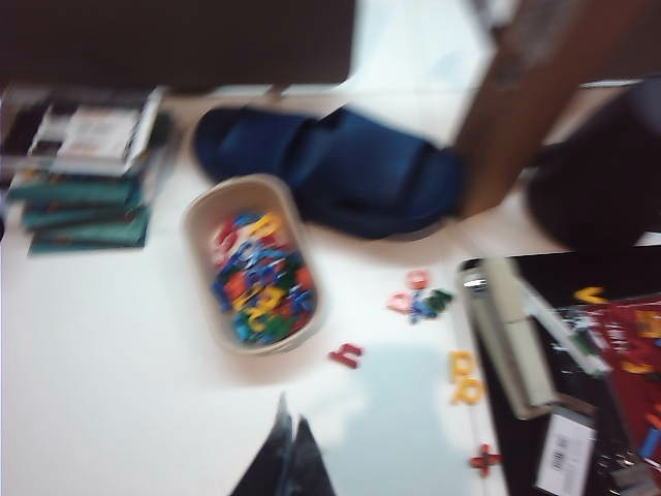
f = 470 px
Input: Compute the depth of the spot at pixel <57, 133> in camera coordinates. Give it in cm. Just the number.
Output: 52.1
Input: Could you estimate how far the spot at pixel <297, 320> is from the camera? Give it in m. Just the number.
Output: 0.484
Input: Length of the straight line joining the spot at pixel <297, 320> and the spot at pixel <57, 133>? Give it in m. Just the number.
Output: 0.338
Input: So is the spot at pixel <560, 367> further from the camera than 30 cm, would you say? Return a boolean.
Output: True
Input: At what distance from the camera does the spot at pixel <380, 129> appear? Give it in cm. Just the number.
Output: 48.7
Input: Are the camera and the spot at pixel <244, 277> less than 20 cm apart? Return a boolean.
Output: False
